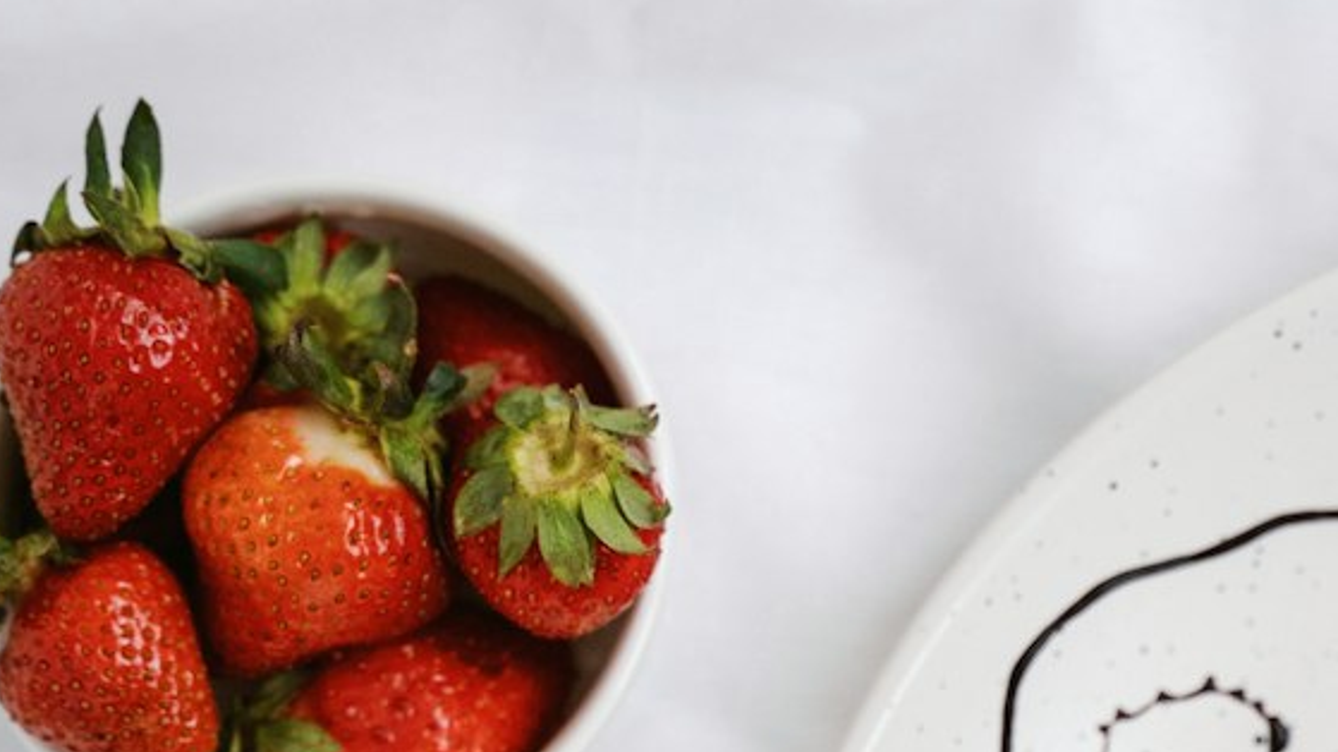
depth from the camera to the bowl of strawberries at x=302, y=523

~39.4 cm

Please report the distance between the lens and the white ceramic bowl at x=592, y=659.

~42.8 cm

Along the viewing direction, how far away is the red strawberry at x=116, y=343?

~39.1 cm

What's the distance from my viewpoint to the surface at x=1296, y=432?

~44.2 cm

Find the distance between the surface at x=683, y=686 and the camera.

~46.0 cm

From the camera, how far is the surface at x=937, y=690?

~43.4 cm

